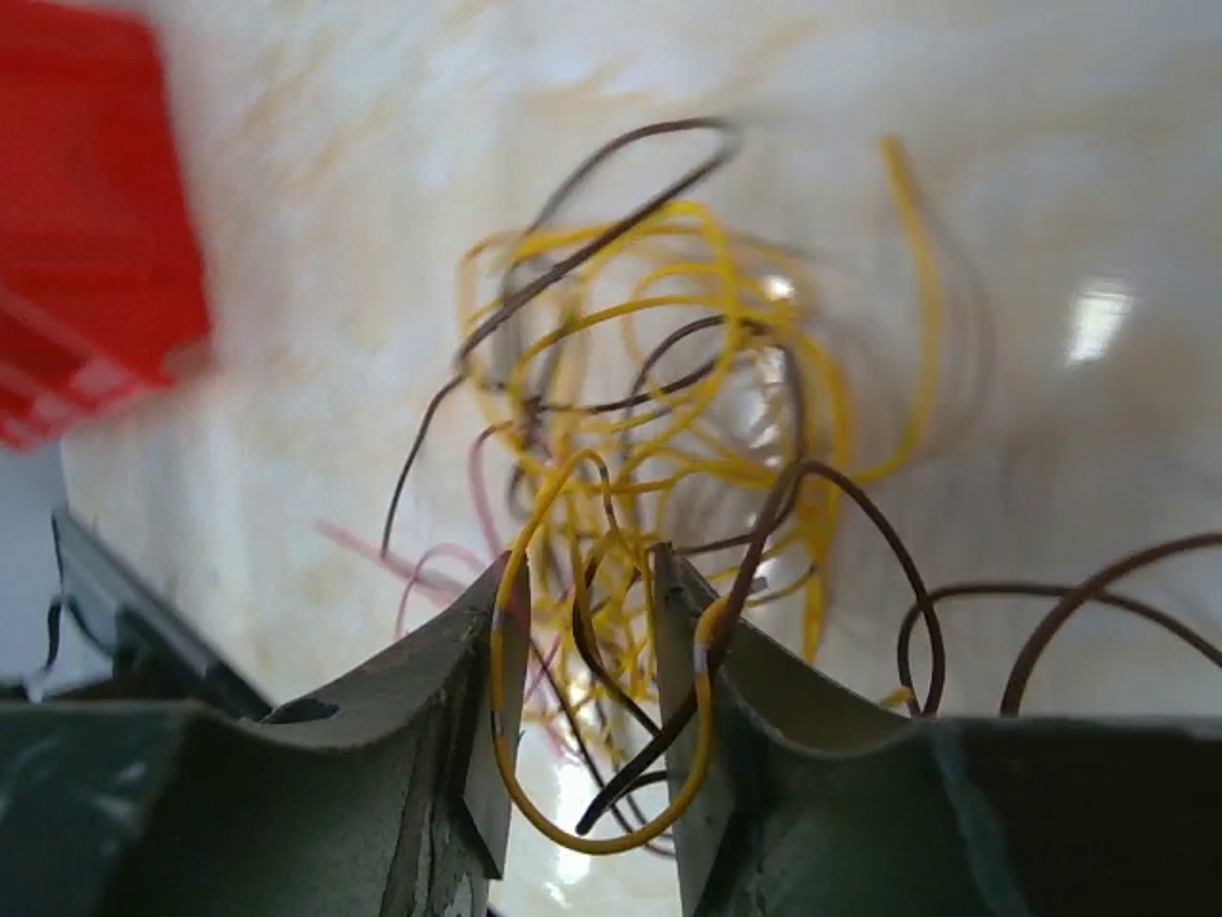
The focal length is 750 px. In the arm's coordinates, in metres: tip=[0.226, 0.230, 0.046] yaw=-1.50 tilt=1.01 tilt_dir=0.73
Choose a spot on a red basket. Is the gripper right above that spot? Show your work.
Red basket: at (104, 306)
Where the gripper would land: (691, 538)
Offset right in the picture ≈ -0.267 m
Offset up in the picture ≈ 0.061 m
Picture right, in the arm's axes = (cos(yaw), sin(yaw)) = (cos(-1.50), sin(-1.50)) = (0.071, -0.997)
Picture up, in the arm's axes = (-sin(yaw), cos(yaw)) = (0.997, 0.071)
Move = offset right × picture right + offset up × picture up = -0.267 × (0.071, -0.997) + 0.061 × (0.997, 0.071) = (0.042, 0.271) m
Goal = tip + move = (0.226, 0.230) + (0.042, 0.271) = (0.268, 0.501) m
Length of the move = √(0.042² + 0.271²) = 0.274 m
Lined up (within 0.02 m)? 0.274 ≥ 0.02, so no
